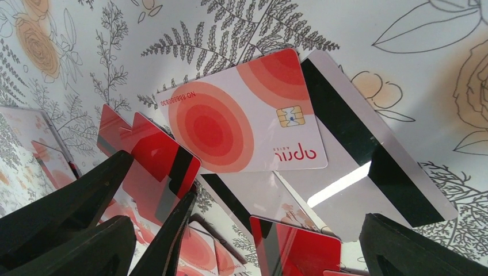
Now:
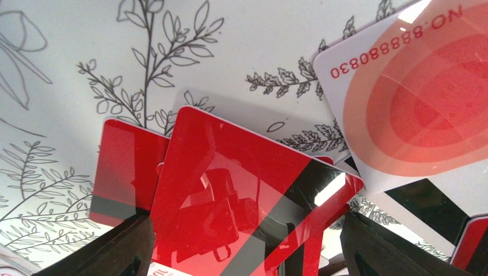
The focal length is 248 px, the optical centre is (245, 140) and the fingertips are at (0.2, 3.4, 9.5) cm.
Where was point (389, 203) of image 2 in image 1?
[206, 184]
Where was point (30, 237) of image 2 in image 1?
[71, 139]
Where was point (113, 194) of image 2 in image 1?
[103, 136]
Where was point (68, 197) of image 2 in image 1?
[84, 124]
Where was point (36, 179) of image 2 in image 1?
[75, 111]
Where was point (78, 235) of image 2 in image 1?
[87, 146]
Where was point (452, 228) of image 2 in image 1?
[243, 217]
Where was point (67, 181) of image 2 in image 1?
[84, 117]
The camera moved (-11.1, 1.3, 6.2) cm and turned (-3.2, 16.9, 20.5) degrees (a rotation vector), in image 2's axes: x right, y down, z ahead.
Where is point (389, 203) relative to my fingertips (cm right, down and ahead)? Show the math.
Same point in image 1: (206, 184)
Lens distortion: small
Corrected for the turn = (206, 184) rotated by (3.2, -16.9, -20.5) degrees = (145, 198)
Disparity in x = 145 - 389 = -244 px
Pixels from centre = 145 - 245 = -100 px
Depth = (focal length * move right - pixels from centre * move ahead) / disparity = (248 * (-11.1) - (-100) * 6.2) / (-244) = (-2752.8 - (-620)) / (-244) = -2132.8 / (-244) = 8.7 cm
Right of the camera = (x - centre x) * depth / focal length = (389 - 245) * 8.7 / 248 = 5.1 cm
Down from the camera = (y - centre y) * depth / focal length = (203 - 140) * 8.7 / 248 = 2.2 cm
From the fingertips = (right, down, depth) - fingertips = (5.1, 2.2, 8.7) - (0.2, 3.4, 9.5) = (4.9, -1.2, -0.8) cm
Is that point where the fingertips would close? maybe
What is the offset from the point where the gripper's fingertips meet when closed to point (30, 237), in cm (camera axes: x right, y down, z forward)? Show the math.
Same point in image 1: (71, 139)
Lens distortion: small
Corrected for the turn = (71, 139) rotated by (3.2, -16.9, -20.5) degrees = (-55, 219)
Disparity in x = -55 - 30 = -85 px
Pixels from centre = -55 - 245 = -300 px
Depth = (focal length * move right - pixels from centre * move ahead) / disparity = (248 * (-11.1) - (-300) * 6.2) / (-85) = (-2752.8 - (-1860)) / (-85) = -892.8 / (-85) = 10.5 cm
Right of the camera = (x - centre x) * depth / focal length = (30 - 245) * 10.5 / 248 = -9.1 cm
Down from the camera = (y - centre y) * depth / focal length = (237 - 140) * 10.5 / 248 = 4.1 cm
From the fingertips = (right, down, depth) - fingertips = (-9.1, 4.1, 10.5) - (0.2, 3.4, 9.5) = (-9.3, 0.7, 1.0) cm
Is that point where the fingertips would close? no
